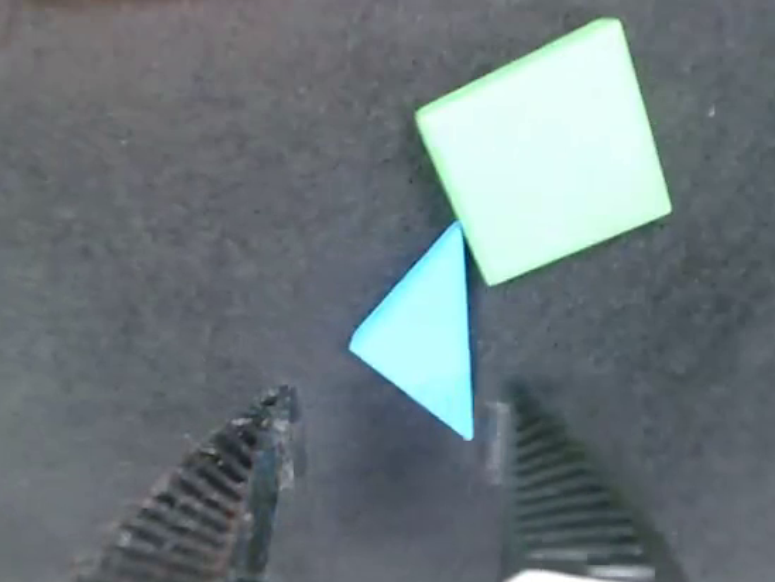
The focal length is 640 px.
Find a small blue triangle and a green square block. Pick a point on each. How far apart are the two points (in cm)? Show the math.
Small blue triangle: pixel (412, 338), depth ≈ 13.0 cm
Green square block: pixel (541, 147), depth ≈ 11.4 cm
Offset in the image plane ≈ 4.1 cm
Depth offset = 13.0 - 11.4 = 1.6 cm
Distance = sqrt(offset in the image plane^2 + depth offset^2) = sqrt(4.1^2 + 1.6^2) = 4.4 cm
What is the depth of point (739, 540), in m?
0.168
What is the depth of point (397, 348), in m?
0.131
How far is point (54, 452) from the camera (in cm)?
15.4
